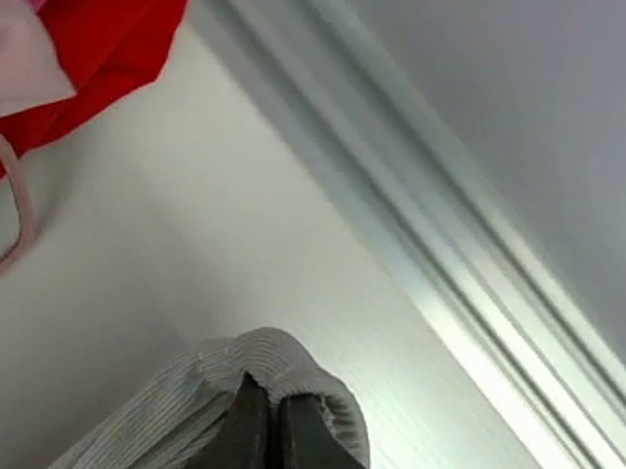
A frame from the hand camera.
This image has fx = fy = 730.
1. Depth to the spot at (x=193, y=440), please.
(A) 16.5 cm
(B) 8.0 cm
A
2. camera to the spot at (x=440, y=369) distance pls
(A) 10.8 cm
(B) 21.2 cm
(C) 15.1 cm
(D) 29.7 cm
D
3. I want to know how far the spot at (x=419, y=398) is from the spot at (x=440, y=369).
1.5 cm
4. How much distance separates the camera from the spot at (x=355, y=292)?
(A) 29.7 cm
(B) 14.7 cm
A
